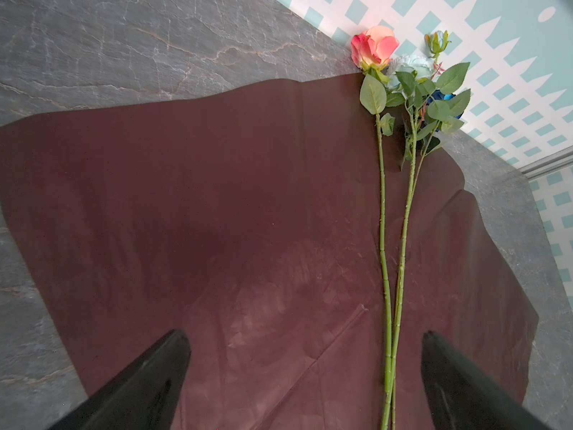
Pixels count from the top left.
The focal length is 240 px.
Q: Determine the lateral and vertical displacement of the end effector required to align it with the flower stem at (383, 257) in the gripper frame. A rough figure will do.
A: It's 10 centimeters right and 10 centimeters down.
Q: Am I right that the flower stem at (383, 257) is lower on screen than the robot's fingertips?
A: No.
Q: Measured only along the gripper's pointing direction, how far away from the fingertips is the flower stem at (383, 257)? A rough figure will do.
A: Something like 18 centimeters.
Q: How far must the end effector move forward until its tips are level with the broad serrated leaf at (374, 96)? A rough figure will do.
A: The broad serrated leaf at (374, 96): 35 centimeters.
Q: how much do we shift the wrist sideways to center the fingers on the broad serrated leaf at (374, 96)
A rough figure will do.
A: Estimate: 12 centimeters right.
